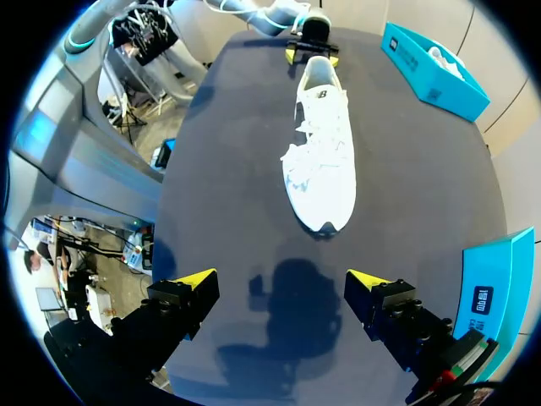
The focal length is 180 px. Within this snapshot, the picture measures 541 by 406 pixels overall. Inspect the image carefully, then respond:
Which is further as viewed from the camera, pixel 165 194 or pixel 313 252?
pixel 165 194

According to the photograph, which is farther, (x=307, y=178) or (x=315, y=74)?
(x=315, y=74)

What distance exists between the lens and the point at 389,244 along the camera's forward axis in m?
0.248

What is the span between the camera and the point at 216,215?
29.0cm

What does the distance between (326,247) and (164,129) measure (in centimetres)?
192.9

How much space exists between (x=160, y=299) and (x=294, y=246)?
21.6 cm

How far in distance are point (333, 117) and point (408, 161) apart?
0.197 m

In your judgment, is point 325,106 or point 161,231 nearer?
point 325,106

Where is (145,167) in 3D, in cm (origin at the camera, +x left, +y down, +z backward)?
(54.9, -16.1, -54.8)

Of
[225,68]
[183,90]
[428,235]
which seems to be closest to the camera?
[428,235]

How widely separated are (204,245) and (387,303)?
28.2 centimetres

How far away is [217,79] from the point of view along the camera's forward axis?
403 millimetres

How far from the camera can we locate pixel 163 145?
0.871 metres

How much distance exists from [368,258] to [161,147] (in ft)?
3.812

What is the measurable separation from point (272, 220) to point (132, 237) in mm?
943

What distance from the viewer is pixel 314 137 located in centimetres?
21.9

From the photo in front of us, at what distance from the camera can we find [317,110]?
0.216m

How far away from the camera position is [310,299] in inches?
9.49

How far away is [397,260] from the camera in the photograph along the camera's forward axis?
23.9 centimetres

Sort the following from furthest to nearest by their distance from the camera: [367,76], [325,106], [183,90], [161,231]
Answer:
[183,90], [367,76], [161,231], [325,106]

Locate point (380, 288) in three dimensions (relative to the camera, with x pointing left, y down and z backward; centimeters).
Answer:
(-4.9, 4.0, -7.2)

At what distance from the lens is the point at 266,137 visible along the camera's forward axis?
0.320 meters

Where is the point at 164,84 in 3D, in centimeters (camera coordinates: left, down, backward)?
(101.1, -106.2, -99.2)
